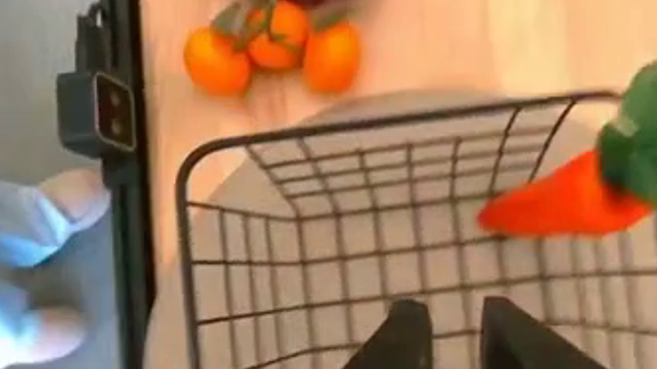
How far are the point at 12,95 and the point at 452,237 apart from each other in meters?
1.140

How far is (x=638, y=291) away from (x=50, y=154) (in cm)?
114.4

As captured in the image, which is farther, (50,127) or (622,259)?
(50,127)

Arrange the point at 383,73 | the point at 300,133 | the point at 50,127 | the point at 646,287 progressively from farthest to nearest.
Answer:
the point at 50,127 → the point at 383,73 → the point at 646,287 → the point at 300,133

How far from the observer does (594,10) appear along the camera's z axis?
41.9 cm

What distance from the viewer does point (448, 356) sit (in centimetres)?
39.2

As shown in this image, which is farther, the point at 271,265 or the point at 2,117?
the point at 2,117

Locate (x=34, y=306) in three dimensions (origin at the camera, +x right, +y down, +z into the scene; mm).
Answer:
(-537, 227, 1193)

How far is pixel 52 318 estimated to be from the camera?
1.146 metres

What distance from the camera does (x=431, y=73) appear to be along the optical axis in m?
0.429

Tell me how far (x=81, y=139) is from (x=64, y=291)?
913mm

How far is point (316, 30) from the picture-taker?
410 millimetres

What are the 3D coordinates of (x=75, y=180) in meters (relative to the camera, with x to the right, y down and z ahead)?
(-0.467, -0.004, 1.227)

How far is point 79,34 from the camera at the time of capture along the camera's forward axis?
1.397ft

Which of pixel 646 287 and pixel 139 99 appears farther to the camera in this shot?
pixel 139 99

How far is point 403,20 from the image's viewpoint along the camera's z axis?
0.438 meters

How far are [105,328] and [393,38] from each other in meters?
0.949

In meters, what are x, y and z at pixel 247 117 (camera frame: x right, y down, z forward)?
(-0.054, -0.045, 0.443)

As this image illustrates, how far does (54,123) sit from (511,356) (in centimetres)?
131.4

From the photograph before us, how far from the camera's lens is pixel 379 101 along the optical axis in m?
0.430

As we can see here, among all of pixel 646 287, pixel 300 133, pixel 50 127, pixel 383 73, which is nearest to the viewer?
pixel 300 133

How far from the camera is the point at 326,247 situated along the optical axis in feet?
1.370

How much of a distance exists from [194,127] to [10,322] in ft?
2.606
